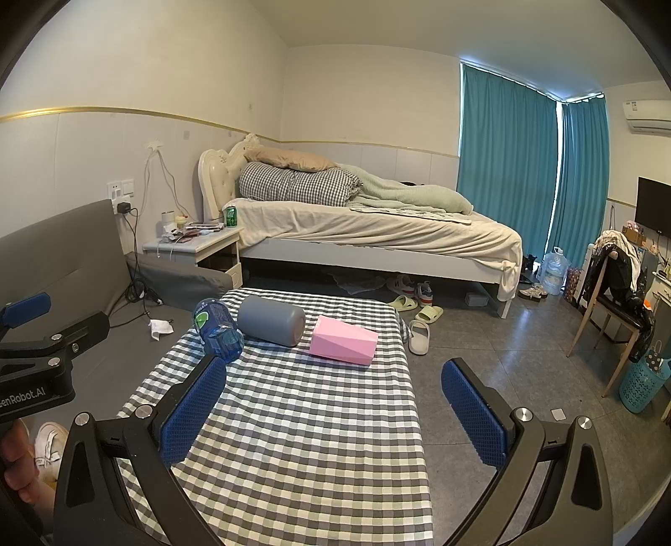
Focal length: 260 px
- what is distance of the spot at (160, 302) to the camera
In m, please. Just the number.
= 0.86
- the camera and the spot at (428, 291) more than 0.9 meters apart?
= Yep.
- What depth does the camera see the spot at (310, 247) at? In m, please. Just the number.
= 1.52
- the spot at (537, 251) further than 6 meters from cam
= Nope.
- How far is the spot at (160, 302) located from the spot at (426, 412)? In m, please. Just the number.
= 1.13
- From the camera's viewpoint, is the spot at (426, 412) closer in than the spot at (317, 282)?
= Yep.
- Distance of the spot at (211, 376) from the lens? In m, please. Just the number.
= 0.09
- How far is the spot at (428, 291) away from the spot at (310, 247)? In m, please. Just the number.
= 0.81
